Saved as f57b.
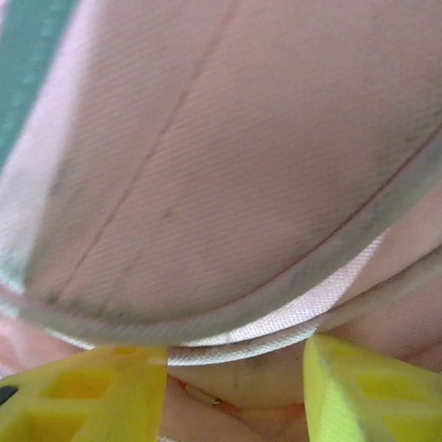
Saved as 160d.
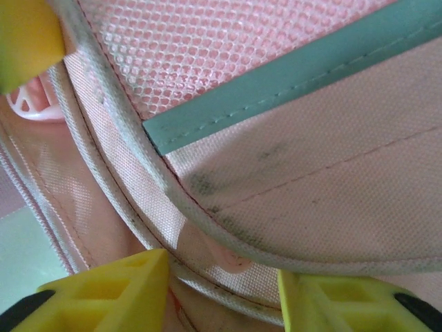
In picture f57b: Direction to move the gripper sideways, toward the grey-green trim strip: left.
